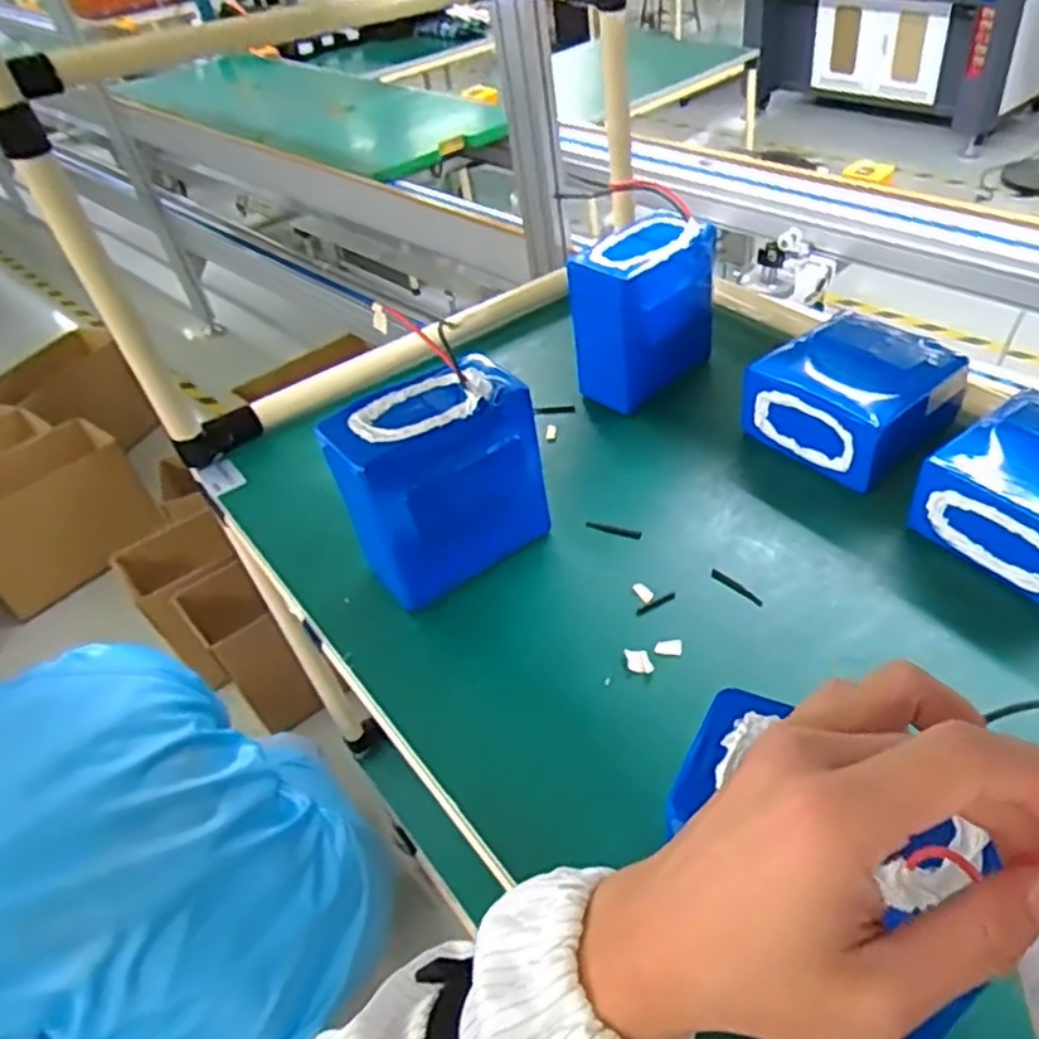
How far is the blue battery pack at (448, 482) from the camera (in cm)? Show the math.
Endpoints: (405, 381), (485, 572)
Physical span ≈ 16.7 cm
Span in the image = √((485 - 405)² + (572 - 381)²) = 207 px
Focal length ≈ 780 px
Depth = focal length · physical span / span in the image = 780 · 16.7 / 207 = 62.9 cm
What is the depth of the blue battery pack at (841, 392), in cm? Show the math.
Endpoints: (766, 354), (935, 435)
Physical span ≈ 17.6 cm
Span in the image = √((935 - 766)² + (435 - 354)²) = 187 px
Depth = focal length · physical span / span in the image = 780 · 17.6 / 187 = 73.4 cm
